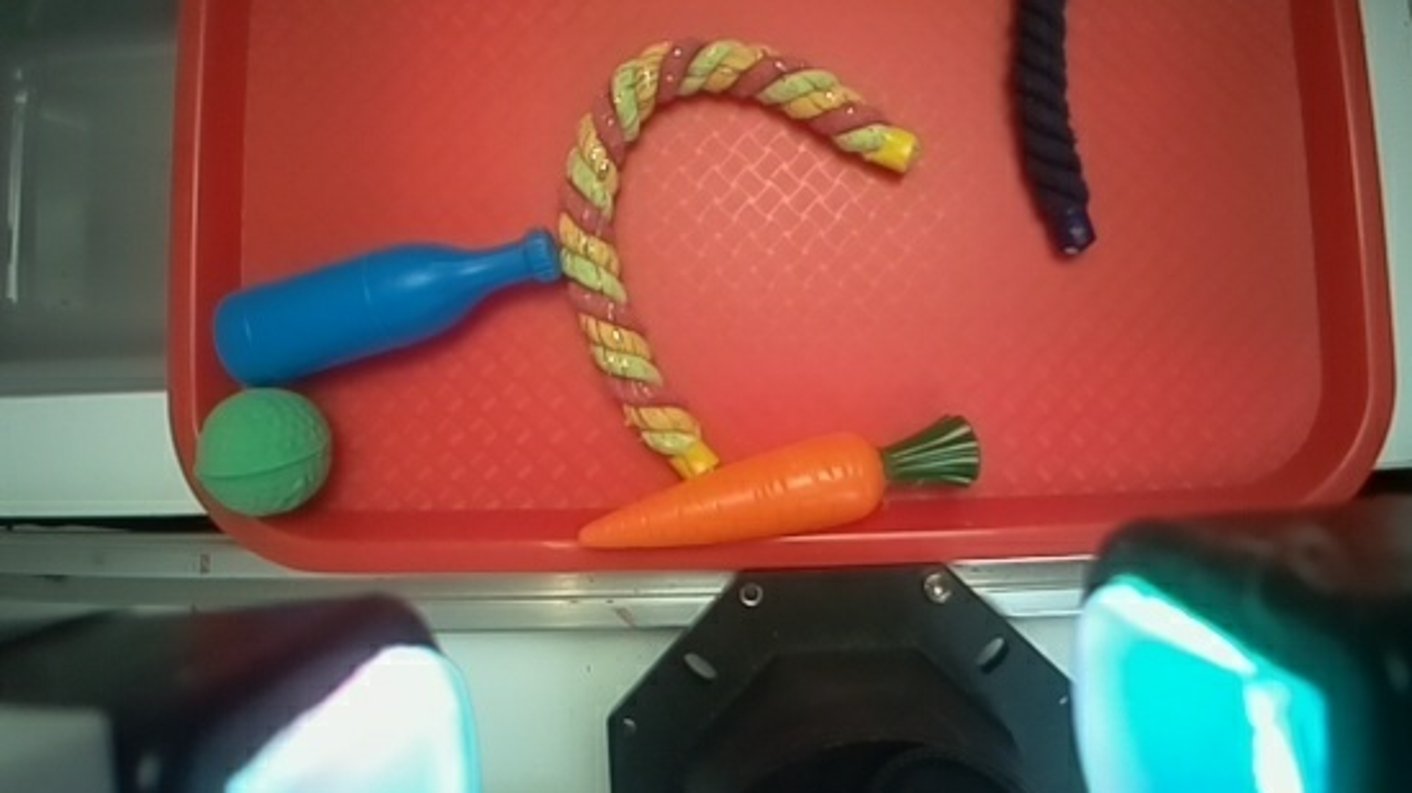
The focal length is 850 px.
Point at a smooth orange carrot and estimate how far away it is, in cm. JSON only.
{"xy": [745, 491], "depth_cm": 25.7}
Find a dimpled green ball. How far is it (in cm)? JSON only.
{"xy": [265, 452], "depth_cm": 24.5}
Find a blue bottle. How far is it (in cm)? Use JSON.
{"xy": [373, 306], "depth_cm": 25.6}
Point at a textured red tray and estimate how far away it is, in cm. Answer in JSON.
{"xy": [1159, 360], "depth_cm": 29.0}
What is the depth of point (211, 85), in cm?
27.6
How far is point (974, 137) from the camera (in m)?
0.293
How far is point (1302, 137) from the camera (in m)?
0.297
